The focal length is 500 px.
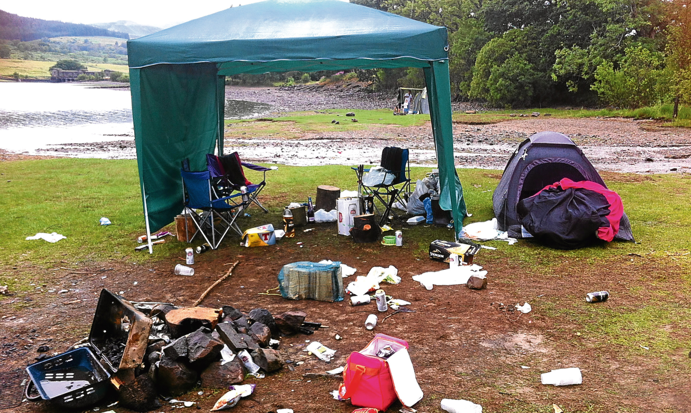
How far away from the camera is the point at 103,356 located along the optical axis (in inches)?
131

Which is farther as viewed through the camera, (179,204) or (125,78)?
(125,78)

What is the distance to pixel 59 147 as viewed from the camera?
56.4 feet

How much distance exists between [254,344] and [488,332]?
183 centimetres

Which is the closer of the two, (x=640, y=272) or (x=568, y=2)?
(x=640, y=272)

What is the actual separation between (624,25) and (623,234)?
23947 millimetres

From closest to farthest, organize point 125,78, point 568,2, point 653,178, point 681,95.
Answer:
point 653,178 → point 681,95 → point 568,2 → point 125,78

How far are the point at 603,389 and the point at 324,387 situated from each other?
69.1 inches

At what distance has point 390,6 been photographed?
42.0 m

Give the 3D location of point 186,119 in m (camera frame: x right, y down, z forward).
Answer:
(-2.38, -1.31, 7.50)

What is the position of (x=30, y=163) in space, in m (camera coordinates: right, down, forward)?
(-8.14, -1.10, 12.89)

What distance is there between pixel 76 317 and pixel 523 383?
145 inches

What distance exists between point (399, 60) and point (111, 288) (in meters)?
4.63

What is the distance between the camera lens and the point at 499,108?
31.2m

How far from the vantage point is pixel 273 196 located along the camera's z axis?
8.89m

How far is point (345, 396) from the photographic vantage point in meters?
3.08

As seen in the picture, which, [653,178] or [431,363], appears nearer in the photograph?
[431,363]

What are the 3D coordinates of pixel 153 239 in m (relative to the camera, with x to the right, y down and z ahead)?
(-2.56, 0.44, 6.64)

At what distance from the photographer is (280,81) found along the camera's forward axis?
6125cm

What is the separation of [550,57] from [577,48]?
3.28 metres

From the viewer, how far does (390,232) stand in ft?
22.0

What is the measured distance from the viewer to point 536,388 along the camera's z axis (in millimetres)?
3170

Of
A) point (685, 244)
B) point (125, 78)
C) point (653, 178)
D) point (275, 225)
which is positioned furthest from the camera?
point (125, 78)
